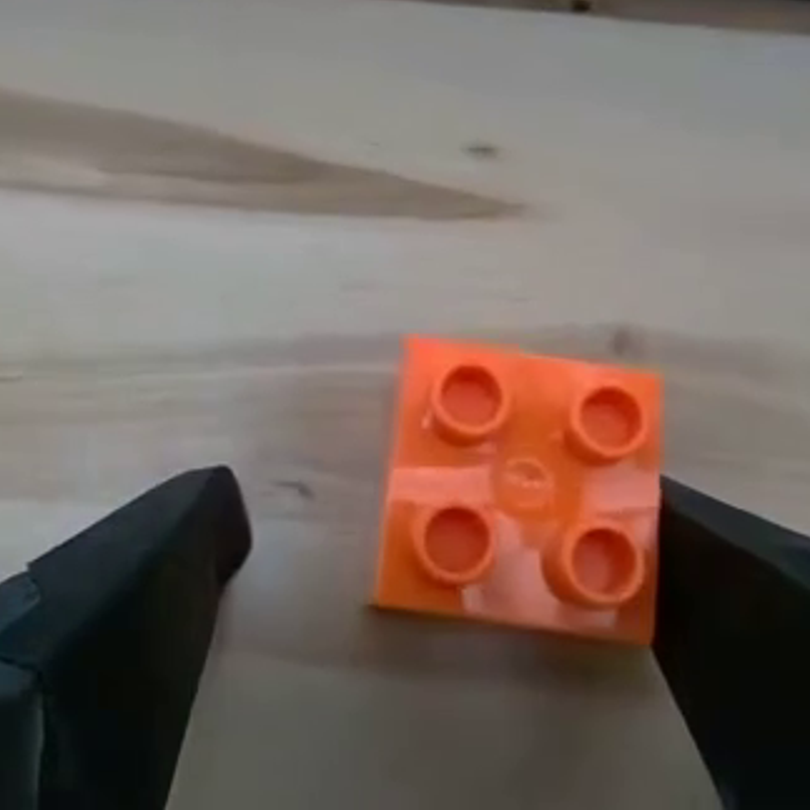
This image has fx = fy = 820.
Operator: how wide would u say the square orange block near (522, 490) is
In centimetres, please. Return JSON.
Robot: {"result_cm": 3.1}
